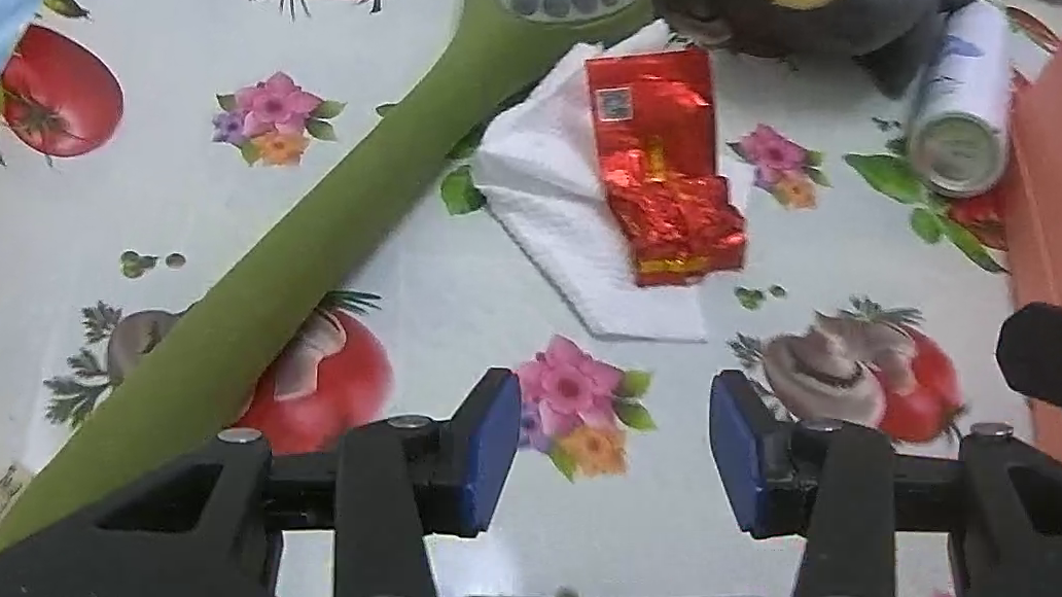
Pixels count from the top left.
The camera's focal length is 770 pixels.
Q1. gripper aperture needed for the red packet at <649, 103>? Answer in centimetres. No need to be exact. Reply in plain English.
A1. A grasp on the red packet at <649, 103> requires a jaw opening of about 5 centimetres.

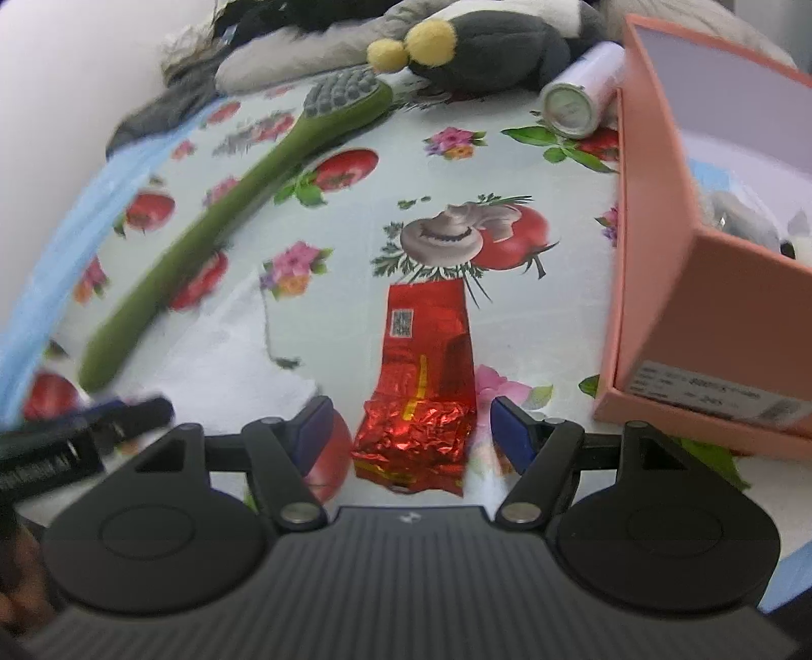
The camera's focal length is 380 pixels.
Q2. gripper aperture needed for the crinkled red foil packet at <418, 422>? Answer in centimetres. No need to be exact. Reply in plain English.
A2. A grasp on the crinkled red foil packet at <418, 422> requires a jaw opening of about 5 centimetres.

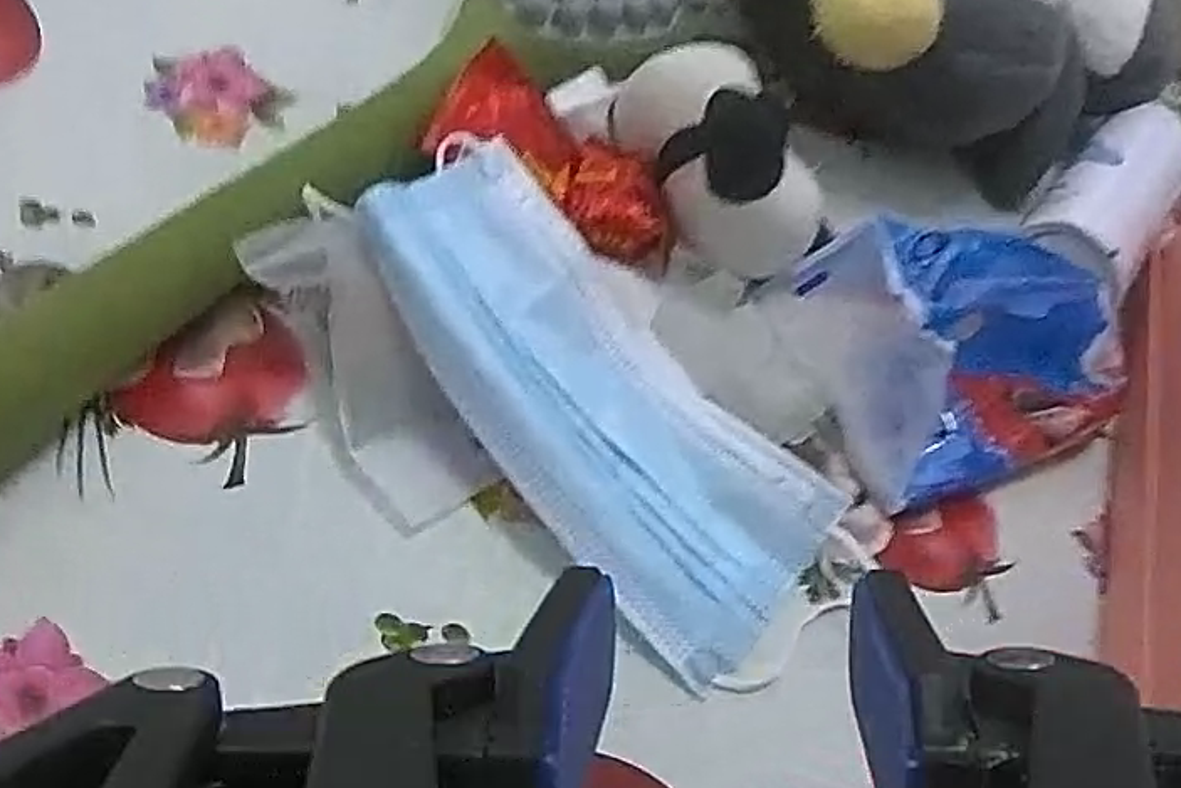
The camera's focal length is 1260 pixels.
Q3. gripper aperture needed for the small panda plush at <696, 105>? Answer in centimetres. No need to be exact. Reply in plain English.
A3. A grasp on the small panda plush at <696, 105> requires a jaw opening of about 6 centimetres.

